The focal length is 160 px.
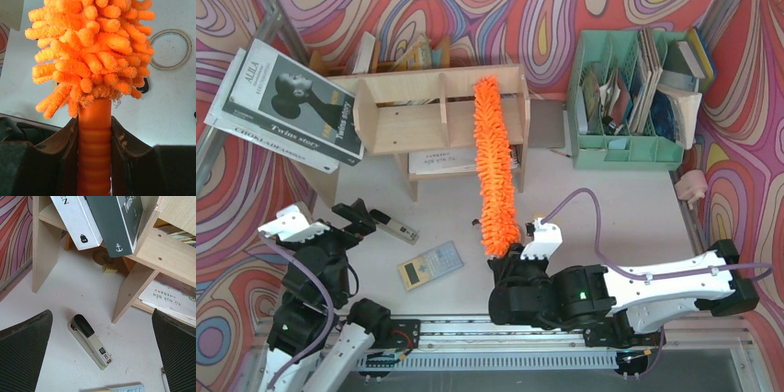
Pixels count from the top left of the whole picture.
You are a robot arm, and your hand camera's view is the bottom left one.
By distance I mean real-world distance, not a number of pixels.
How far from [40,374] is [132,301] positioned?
0.890ft

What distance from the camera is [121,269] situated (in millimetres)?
652

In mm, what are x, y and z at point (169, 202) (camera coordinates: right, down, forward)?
(153, -196, 334)

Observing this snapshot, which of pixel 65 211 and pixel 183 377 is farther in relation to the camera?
pixel 65 211

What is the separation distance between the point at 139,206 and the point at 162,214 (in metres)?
0.068

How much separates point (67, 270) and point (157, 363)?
16.14 inches

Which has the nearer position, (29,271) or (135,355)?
(135,355)

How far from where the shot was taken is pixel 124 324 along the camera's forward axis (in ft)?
1.655

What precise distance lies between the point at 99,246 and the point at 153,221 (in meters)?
0.457

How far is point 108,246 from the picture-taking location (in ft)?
0.851

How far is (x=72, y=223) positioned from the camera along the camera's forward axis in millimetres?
233

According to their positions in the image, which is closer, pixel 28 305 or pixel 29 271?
pixel 28 305

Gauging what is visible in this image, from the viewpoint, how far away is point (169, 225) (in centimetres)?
42.1

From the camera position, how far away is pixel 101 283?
57.5 cm

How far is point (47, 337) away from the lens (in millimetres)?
137

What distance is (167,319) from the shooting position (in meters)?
0.114

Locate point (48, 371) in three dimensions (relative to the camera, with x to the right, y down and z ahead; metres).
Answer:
(-0.112, 0.177, 0.368)
